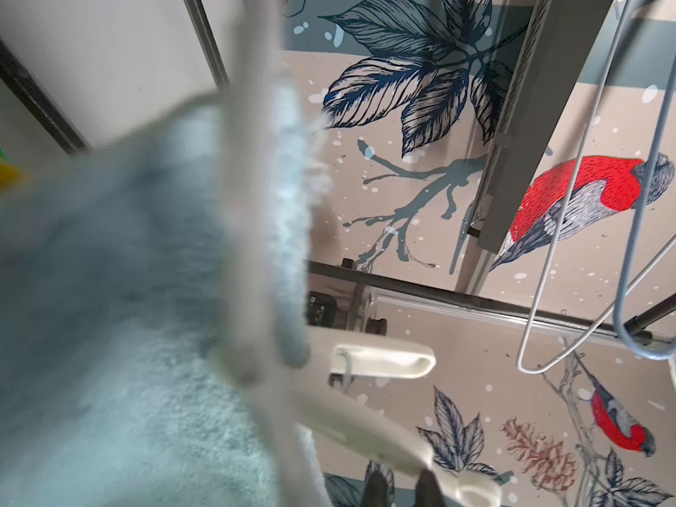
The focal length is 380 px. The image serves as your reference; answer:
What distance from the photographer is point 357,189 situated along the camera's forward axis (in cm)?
77.8

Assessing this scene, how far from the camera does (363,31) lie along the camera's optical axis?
53.6 centimetres

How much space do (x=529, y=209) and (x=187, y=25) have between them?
59.9cm

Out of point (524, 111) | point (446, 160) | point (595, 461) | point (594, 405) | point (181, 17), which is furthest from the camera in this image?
point (594, 405)

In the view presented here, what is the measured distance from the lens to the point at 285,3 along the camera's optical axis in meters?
0.535

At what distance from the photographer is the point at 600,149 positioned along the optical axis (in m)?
0.556

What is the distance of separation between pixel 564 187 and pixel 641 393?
0.547m

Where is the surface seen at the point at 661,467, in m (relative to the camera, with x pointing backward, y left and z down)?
(-0.684, -0.679, 0.423)

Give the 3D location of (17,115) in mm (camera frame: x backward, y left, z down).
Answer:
(-278, 197, -80)

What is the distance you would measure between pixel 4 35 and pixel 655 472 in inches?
43.21

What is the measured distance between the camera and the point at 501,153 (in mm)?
425

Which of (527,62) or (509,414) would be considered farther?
(509,414)

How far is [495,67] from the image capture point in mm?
514

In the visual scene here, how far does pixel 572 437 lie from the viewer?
0.744m

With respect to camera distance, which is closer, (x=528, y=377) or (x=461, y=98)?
(x=461, y=98)

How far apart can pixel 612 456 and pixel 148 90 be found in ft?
3.224

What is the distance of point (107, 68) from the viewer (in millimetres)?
335
